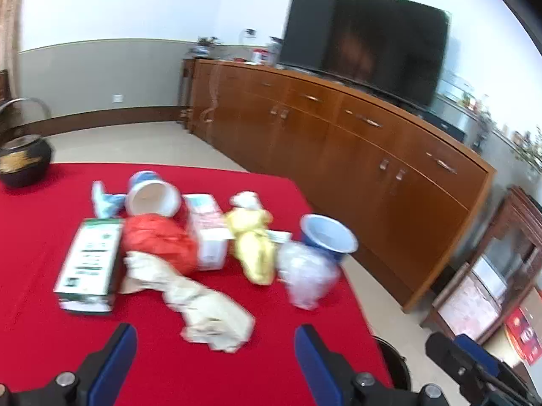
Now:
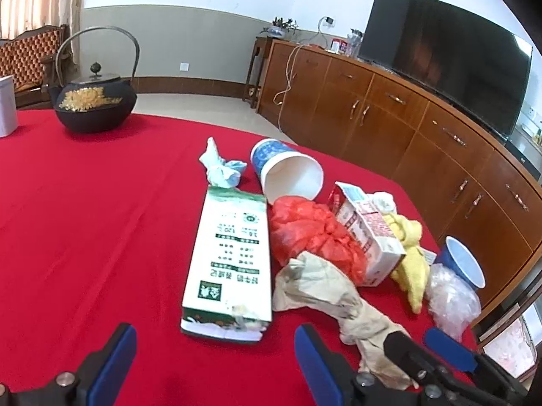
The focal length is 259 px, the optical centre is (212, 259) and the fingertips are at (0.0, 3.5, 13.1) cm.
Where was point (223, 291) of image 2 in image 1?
[79, 281]
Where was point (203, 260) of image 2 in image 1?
[71, 266]
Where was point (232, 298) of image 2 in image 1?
[84, 284]
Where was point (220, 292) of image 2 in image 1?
[77, 282]
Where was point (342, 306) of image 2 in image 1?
[162, 283]
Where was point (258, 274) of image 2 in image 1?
[101, 269]
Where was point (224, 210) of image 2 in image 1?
[91, 233]
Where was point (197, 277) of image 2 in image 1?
[66, 276]
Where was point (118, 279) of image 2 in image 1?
[34, 287]
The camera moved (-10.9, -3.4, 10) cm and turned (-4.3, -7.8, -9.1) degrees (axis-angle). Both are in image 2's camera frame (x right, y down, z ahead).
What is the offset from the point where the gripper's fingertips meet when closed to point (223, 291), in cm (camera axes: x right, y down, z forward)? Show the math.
Match in image 1: (79, 281)
Lens distortion: too large to triangulate
Estimated depth ≈ 15.4 cm
Right of the camera = (x - centre x) * depth / focal length = (223 - 212) * 15.4 / 259 = 0.7 cm
Down from the camera = (y - centre y) * depth / focal length = (291 - 259) * 15.4 / 259 = 1.9 cm
From the fingertips = (right, down, depth) - fingertips = (0.7, 1.9, 15.4) - (0.0, 3.5, 13.1) = (0.7, -1.6, 2.3) cm
Is that point where the fingertips would close? no
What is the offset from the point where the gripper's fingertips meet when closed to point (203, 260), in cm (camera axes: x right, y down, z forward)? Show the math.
Match in image 1: (71, 266)
Lens distortion: too large to triangulate
Estimated depth ≈ 16.7 cm
Right of the camera = (x - centre x) * depth / focal length = (203 - 212) * 16.7 / 259 = -0.6 cm
Down from the camera = (y - centre y) * depth / focal length = (260 - 259) * 16.7 / 259 = 0.1 cm
From the fingertips = (right, down, depth) - fingertips = (-0.6, 0.1, 16.7) - (0.0, 3.5, 13.1) = (-0.6, -3.4, 3.6) cm
Is that point where the fingertips would close? no
